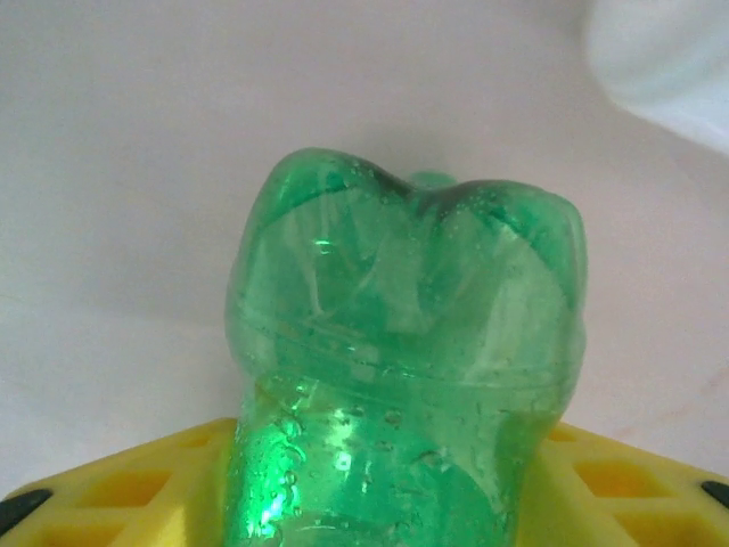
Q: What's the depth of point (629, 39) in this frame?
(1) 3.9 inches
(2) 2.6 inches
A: 1
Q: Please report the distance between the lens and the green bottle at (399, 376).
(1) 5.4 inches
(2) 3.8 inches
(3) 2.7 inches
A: 3
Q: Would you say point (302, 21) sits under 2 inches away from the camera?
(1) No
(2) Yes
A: 1
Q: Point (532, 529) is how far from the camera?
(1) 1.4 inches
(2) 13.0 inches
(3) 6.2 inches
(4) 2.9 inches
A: 4
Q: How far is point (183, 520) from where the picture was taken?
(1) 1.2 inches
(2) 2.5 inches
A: 2
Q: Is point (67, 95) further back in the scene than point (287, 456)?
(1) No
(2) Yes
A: 2
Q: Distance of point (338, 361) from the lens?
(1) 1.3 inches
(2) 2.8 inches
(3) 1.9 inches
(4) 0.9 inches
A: 2
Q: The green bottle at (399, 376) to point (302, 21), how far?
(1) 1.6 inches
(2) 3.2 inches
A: 2
